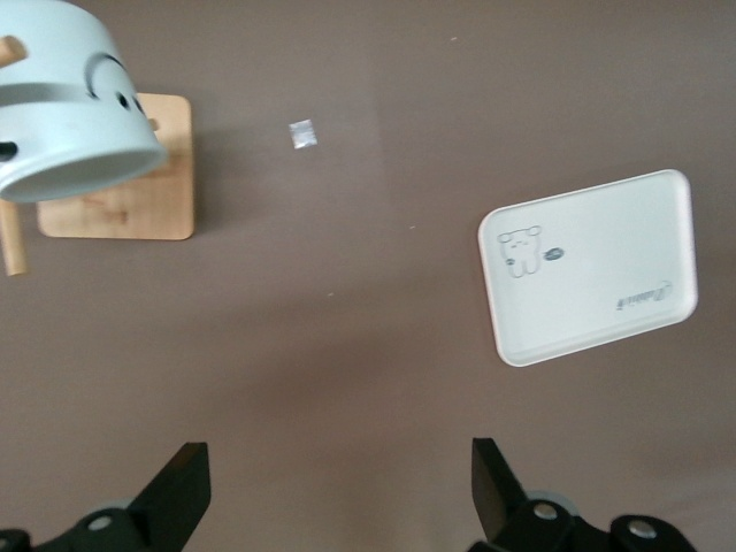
> Nearer to camera: the spot at x=114, y=491, or the spot at x=505, y=496?
The spot at x=505, y=496 sits closer.
> Let me know whether the spot at x=90, y=119 is farther from the camera than 130mm.
Yes.
> Estimate depth: the spot at x=175, y=83.
Close to 498mm.
> What depth does the camera see the spot at x=283, y=273 at?
The camera is 550mm from the spot at x=283, y=273.
> Between the spot at x=283, y=273 and the spot at x=90, y=119, what's the distance?
Best guess: 324mm.
> How far does the spot at x=367, y=319 lie from the point of view of this shot?
I'd estimate 574mm.
> Estimate the distance between the camera and the spot at x=170, y=189.
Close to 508mm.
> how far between the spot at x=505, y=496 and the spot at x=175, y=83
~538mm
